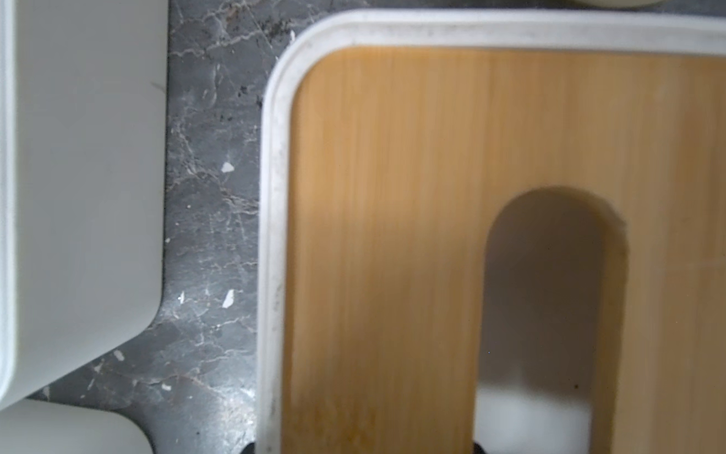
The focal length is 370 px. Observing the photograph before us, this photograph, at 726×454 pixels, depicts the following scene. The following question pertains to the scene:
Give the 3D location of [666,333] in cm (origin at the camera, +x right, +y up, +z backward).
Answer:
(6.2, -2.1, -7.4)

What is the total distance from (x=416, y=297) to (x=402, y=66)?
0.143 feet

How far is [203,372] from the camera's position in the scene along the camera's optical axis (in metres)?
0.14

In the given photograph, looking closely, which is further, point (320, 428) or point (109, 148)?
point (109, 148)

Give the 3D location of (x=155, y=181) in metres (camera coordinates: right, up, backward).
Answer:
(-0.072, 0.014, -0.131)

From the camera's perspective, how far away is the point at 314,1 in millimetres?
134

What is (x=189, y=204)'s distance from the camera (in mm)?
137

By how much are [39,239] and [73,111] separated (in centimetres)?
3.1

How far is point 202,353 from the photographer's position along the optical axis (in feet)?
0.46

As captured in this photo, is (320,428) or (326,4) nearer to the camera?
(320,428)

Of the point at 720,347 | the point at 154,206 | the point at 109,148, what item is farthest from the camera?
the point at 154,206

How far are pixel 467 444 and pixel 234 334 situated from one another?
94 millimetres

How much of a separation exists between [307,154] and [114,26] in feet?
0.26

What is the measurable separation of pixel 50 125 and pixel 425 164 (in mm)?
86

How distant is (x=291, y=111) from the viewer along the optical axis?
75 millimetres

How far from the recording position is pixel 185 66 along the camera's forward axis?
5.35 inches

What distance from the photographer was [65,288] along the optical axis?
0.306 feet

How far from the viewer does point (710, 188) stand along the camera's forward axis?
74 millimetres

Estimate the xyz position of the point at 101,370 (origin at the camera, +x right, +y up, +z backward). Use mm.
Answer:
(-101, -52, -141)

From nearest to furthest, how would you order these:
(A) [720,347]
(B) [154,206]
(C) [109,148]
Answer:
(A) [720,347] → (C) [109,148] → (B) [154,206]

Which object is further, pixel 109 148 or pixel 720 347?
pixel 109 148

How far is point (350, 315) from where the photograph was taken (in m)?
0.08

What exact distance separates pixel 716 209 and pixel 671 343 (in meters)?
0.03
